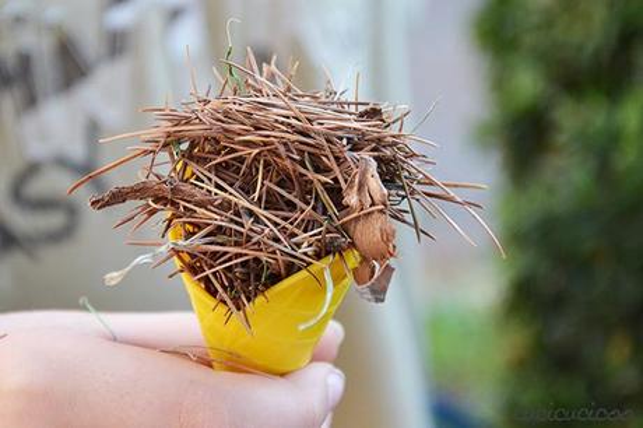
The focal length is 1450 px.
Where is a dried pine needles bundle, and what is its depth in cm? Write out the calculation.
Location: (280, 182)
Edge pixels: (78, 182), (473, 186)
Size in pixels = sqrt((473 - 78)^2 + (186 - 182)^2) = 395 px
True size: about 11.0 cm
Depth = focal length * true size / size in pixels = 1450 * 11.0 / 395 = 40.4 cm
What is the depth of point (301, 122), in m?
0.406
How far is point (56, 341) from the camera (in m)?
0.444
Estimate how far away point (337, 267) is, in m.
0.405
